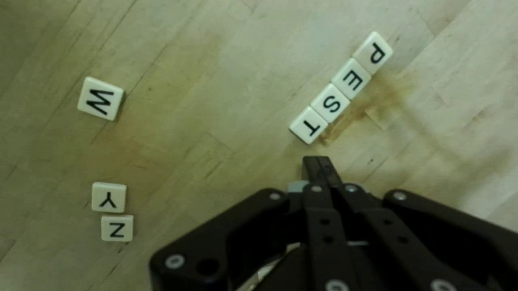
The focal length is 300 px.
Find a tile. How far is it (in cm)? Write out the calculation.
Location: (101, 94)
Edge pixels: (94, 115), (105, 82)
Apparent span = sqrt((105 - 94)**2 + (115 - 82)**2) = 35 px
Physical span ~ 1.9 cm
Distance from the camera = focal length * physical span / apparent span = 300 * 1.9 / 35 = 16.3 cm
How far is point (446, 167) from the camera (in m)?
0.224
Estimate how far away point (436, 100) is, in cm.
20.0
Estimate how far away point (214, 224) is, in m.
0.102
